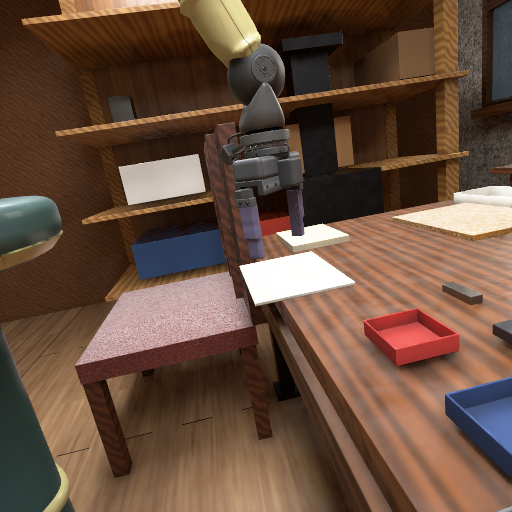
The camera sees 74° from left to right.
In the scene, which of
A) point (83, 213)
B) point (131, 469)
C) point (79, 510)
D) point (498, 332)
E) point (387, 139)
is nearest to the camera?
point (498, 332)

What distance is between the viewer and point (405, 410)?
1.374 feet

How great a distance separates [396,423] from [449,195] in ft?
7.931

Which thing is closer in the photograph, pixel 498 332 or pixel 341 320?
pixel 498 332

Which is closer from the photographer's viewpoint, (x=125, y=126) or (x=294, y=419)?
(x=294, y=419)

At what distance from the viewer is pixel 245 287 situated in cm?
126.0

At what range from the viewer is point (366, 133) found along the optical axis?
2969 mm

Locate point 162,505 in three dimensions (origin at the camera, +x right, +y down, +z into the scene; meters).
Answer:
(-0.331, 0.884, 1.205)

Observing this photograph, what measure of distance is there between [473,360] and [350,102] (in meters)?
2.445

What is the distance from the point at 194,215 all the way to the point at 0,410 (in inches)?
98.68

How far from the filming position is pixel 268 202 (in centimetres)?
297.6

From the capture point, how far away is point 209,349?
1.274m

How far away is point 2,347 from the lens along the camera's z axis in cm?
47.9

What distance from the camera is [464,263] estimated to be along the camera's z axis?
2.771ft

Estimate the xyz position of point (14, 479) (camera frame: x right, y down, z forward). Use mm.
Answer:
(-340, 314, 478)

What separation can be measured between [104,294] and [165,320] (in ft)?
7.630

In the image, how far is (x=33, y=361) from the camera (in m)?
2.458

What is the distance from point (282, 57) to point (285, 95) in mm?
521

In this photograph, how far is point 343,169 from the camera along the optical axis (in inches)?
103.71

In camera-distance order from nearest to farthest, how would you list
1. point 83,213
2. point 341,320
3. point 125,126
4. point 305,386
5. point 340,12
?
point 305,386
point 341,320
point 125,126
point 340,12
point 83,213

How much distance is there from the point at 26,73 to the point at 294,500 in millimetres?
3658

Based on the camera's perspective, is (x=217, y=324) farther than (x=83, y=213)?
No

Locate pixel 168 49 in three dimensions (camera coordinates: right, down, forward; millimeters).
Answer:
(-619, -1461, 2407)
